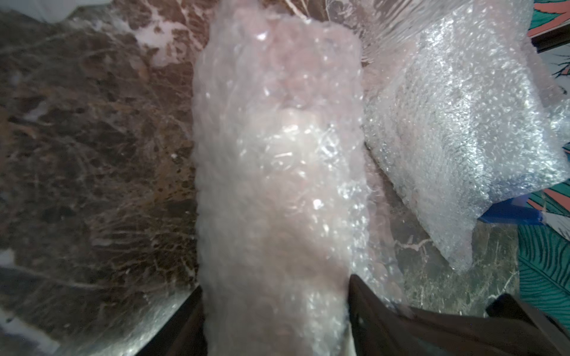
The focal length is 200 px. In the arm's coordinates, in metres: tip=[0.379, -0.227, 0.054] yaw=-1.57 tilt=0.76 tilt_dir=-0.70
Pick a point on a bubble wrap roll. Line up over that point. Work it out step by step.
Bubble wrap roll: pixel (278, 92)
Going straight down, the gripper lands at: (280, 285)
Gap right in the image: about -0.017 m
Gap up in the image: about 0.073 m
Image right, in the arm's axes = (cos(yaw), sin(yaw)) = (cos(-1.57), sin(-1.57)) = (0.001, -1.000)
Image up, in the arm's axes = (-sin(yaw), cos(yaw)) = (1.000, 0.001)
Move = gap right * image right + gap up * image up = -0.017 * (0.001, -1.000) + 0.073 * (1.000, 0.001) = (0.073, 0.017) m
Target = tip + move = (0.379, -0.227) + (0.073, 0.017) = (0.452, -0.210) m
Length of the move = sqrt(0.073^2 + 0.017^2) = 0.075 m
Lined up already (within 0.02 m)? 0.075 >= 0.02, so no
